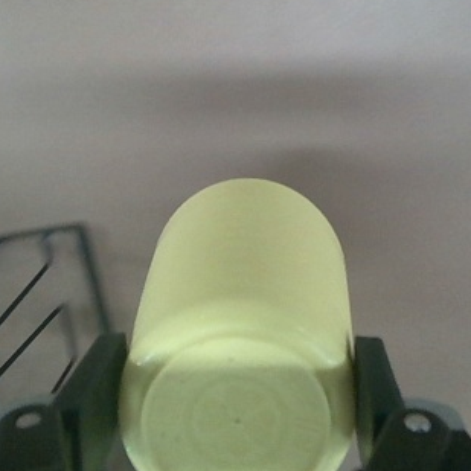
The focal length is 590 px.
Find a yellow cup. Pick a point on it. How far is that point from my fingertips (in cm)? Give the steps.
Where the fingertips would meet: at (243, 365), depth ≈ 16.4 cm
Yellow cup: at (237, 392), depth ≈ 13.5 cm
Forward = object depth - fingertip depth = 13.5 - 16.4 = -2.9 cm
Right of the fingertips ≈ 0.0 cm
Down from the fingertips ≈ -0.4 cm
Straight-line distance = √(forward² + right² + down²) = √((-2.9)² + 0.0² + (-0.4)²) = 2.9 cm
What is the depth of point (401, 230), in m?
0.381
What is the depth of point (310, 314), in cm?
14.4
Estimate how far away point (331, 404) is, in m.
0.137
